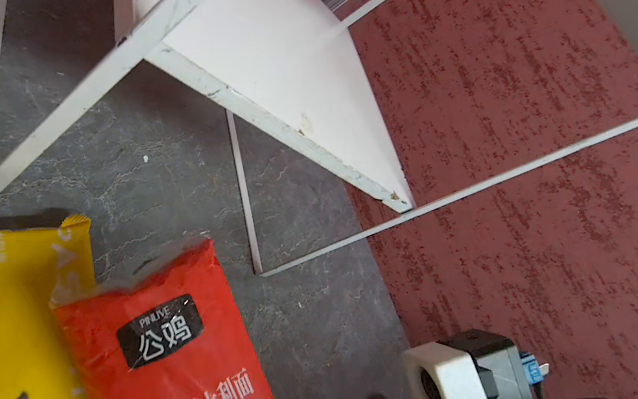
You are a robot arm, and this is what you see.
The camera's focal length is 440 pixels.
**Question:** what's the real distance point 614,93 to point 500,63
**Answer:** Roughly 13.6 cm.

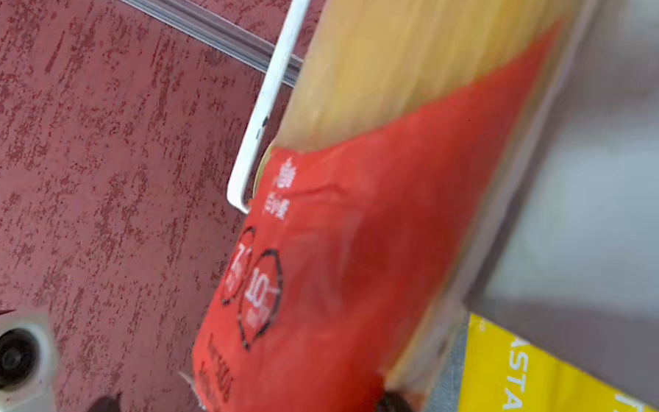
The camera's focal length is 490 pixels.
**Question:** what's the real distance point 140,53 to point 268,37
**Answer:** Roughly 20.9 cm.

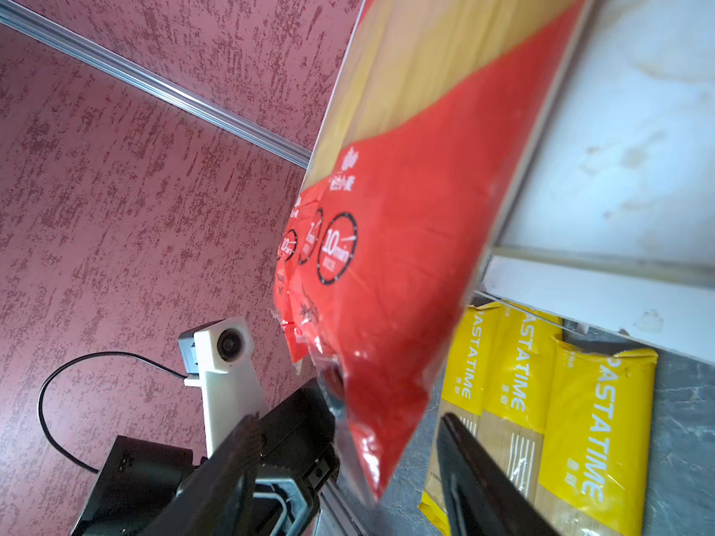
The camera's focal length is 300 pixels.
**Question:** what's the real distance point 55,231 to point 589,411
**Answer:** Roughly 90.3 cm.

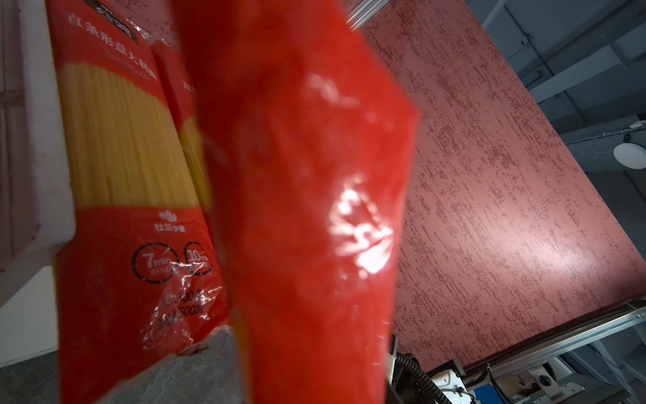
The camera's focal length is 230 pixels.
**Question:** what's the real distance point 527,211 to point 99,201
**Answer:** Roughly 85.1 cm.

